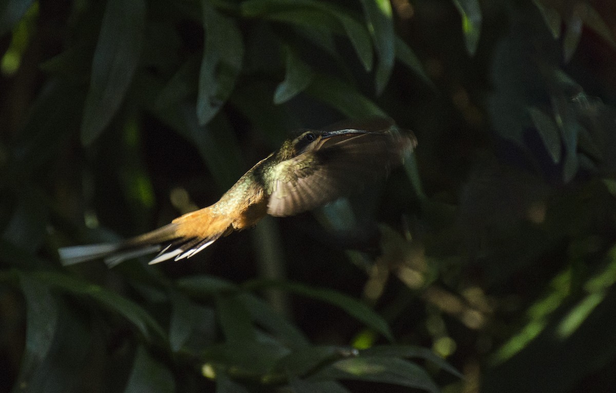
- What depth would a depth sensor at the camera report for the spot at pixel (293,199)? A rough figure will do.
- Depth: 375 mm.
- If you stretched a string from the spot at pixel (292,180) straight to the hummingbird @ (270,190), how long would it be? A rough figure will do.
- Straight line: 11 mm.
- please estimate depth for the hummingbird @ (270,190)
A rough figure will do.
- About 389 mm from the camera.
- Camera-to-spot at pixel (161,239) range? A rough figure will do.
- 415 mm or so.
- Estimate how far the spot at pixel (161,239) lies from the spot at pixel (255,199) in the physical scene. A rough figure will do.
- It comes to 50 mm.
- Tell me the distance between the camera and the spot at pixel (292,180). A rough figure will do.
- About 384 mm from the camera.
